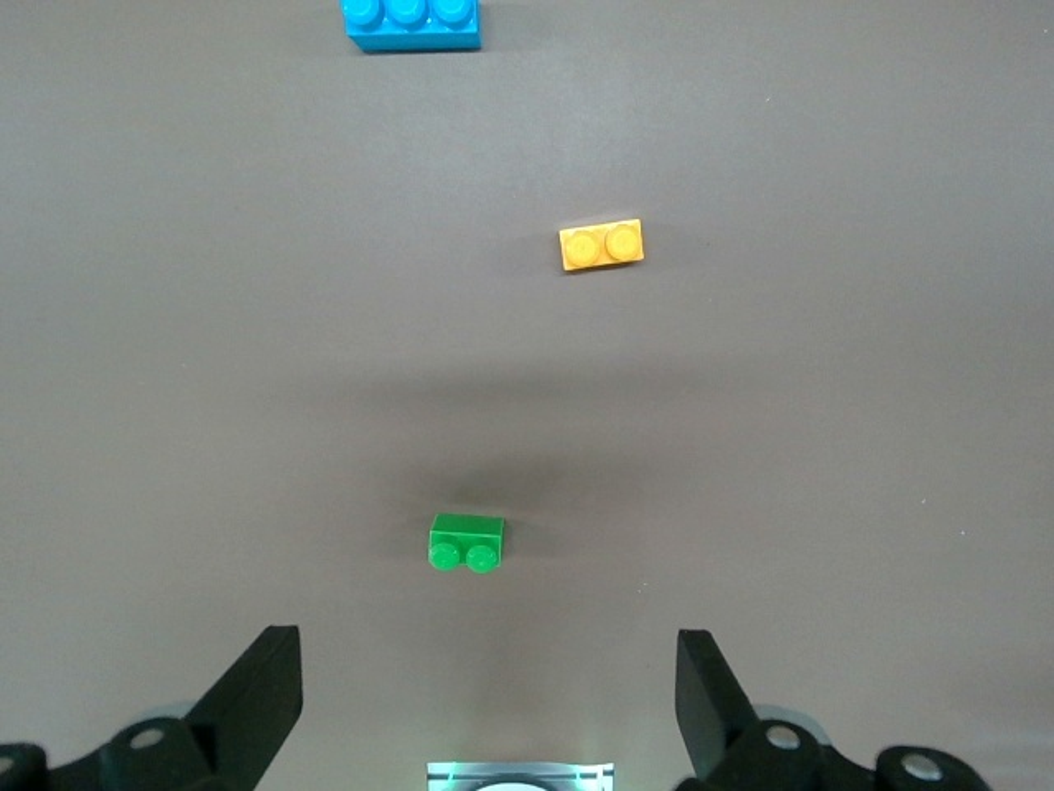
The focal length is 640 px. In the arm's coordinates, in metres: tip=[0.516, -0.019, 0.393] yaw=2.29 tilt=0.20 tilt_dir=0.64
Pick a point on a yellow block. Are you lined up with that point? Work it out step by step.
Yellow block: at (610, 243)
Going straight down, the gripper lands at: (526, 343)
Error right in the picture: about 0.066 m
Error up in the picture: about 0.084 m
Picture right, in the arm's axes = (cos(yaw), sin(yaw)) = (cos(2.29), sin(2.29)) = (-0.659, 0.752)
Picture up, in the arm's axes = (-sin(yaw), cos(yaw)) = (-0.752, -0.659)
Move = error right * picture right + error up * picture up = 0.066 * (-0.659, 0.752) + 0.084 * (-0.752, -0.659) = (-0.107, -0.006) m
Target = tip + move = (0.516, -0.019) + (-0.107, -0.006) = (0.409, -0.025) m
Length of the move = sqrt((-0.107)^2 + (-0.006)^2) = 0.107 m
Lined up (within 0.02 m)? 0.107 >= 0.02, so no
